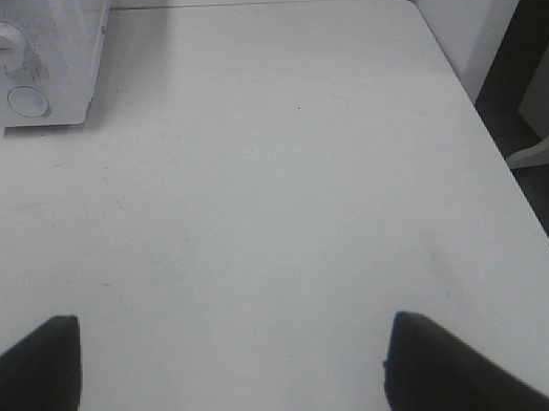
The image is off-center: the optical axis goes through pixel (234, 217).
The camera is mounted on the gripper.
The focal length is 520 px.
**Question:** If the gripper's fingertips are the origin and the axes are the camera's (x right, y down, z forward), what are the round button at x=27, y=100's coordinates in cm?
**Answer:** (-19.1, -13.8, 36.7)

